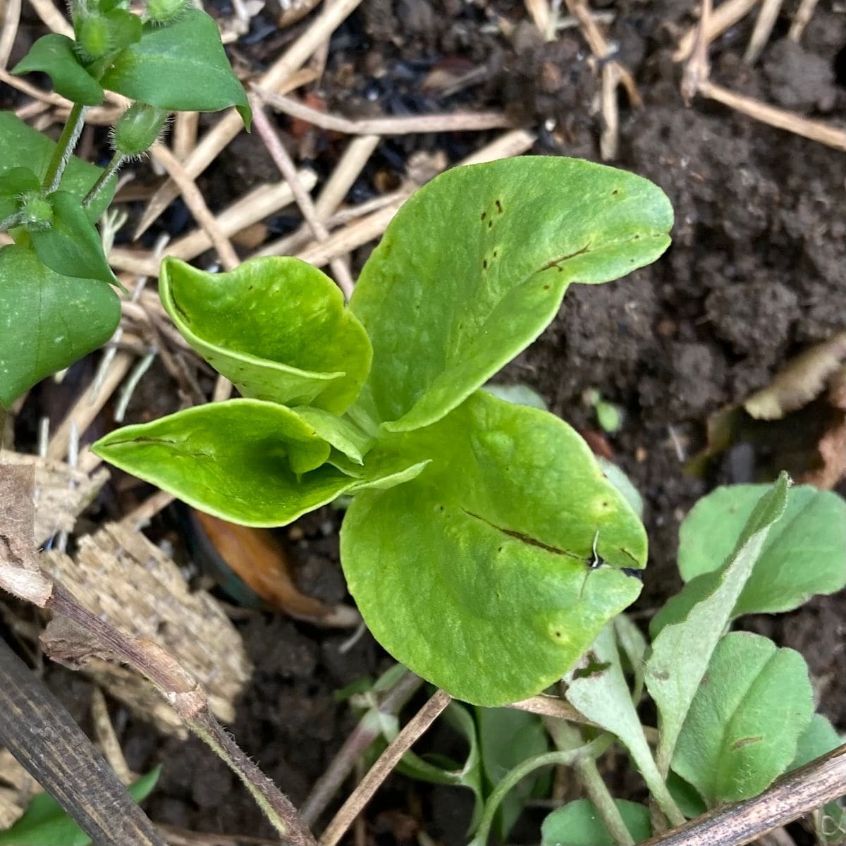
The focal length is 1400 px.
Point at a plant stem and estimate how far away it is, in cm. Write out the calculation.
Position in the image: (64, 148)
Endpoints: (46, 193), (81, 104)
Apparent size = √((81 − 46)² + (193 − 104)²) = 96 px
Physical size ≈ 1.3 cm
Distance from the camera = focal length × physical size ÷ apparent size = 1400 × 1.3 ÷ 96 = 19.0 cm
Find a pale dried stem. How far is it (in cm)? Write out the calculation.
Position in the image: (385, 123)
Endpoints: (255, 93), (509, 123)
Apparent size = √((509 − 255)² + (123 − 93)²) = 256 px
Physical size ≈ 4.5 cm
Distance from the camera = focal length × physical size ÷ apparent size = 1400 × 4.5 ÷ 256 = 24.6 cm
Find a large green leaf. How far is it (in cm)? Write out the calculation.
Position in the image: (236, 460)
Endpoints: (96, 443), (419, 470)
Apparent size = √((419 − 96)² + (470 − 443)²) = 324 px
Physical size ≈ 4.2 cm
Distance from the camera = focal length × physical size ÷ apparent size = 1400 × 4.2 ÷ 324 = 18.1 cm
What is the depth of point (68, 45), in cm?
18.2
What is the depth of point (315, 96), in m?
0.250
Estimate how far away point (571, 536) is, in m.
0.174
